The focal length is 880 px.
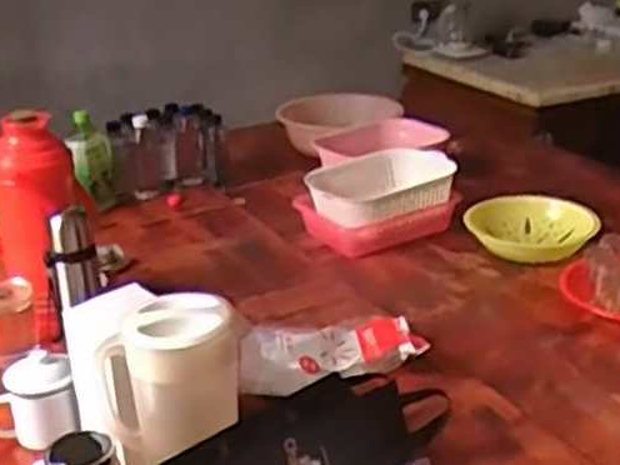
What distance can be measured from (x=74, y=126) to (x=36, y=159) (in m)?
0.637

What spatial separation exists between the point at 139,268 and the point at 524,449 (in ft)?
2.882

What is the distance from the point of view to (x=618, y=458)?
3.741ft

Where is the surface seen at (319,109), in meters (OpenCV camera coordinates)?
(0.027, -0.359, 2.579)

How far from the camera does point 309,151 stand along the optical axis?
233.0 centimetres

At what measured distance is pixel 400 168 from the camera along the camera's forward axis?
1.875m

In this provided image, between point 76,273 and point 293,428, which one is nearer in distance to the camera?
point 293,428

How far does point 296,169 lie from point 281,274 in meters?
0.788

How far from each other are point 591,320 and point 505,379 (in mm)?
277

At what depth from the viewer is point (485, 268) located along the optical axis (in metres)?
1.700

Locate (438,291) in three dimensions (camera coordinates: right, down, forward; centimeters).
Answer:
(23.7, 11.0, 162.9)

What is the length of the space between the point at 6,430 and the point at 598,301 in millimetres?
966

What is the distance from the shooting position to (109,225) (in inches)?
76.37

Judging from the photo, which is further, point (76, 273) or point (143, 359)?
point (76, 273)

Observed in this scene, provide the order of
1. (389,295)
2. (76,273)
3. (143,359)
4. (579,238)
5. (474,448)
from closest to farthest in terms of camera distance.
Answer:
(143,359) → (474,448) → (76,273) → (389,295) → (579,238)

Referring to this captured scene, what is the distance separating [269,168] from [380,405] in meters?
1.277

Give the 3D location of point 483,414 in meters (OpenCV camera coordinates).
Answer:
(0.239, 0.252, 1.213)

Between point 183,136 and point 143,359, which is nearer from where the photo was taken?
point 143,359

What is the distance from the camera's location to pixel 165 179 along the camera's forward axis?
2129 millimetres

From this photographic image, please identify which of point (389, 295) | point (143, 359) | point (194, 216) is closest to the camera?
point (143, 359)

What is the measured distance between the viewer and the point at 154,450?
1047mm

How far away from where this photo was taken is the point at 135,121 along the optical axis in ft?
6.807

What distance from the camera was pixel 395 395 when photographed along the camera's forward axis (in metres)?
1.056
